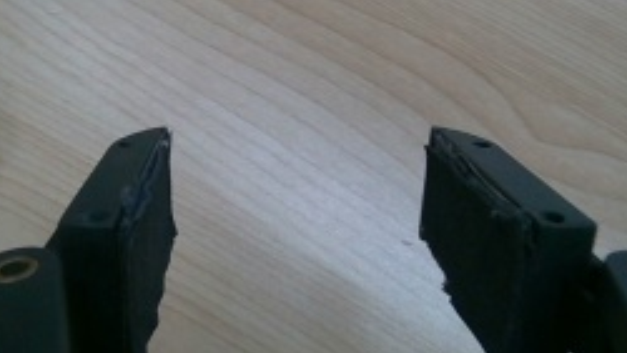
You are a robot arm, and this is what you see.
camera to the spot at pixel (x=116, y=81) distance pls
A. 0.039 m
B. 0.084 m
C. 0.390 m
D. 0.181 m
D
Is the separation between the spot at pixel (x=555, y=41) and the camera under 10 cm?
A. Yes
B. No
B
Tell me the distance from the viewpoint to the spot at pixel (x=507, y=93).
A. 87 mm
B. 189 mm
B
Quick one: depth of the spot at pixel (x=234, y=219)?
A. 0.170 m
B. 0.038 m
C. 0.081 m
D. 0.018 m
A
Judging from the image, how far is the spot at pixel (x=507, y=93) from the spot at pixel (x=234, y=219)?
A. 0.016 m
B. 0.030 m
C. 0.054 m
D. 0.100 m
D
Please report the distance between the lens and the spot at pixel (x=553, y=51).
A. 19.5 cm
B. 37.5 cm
A
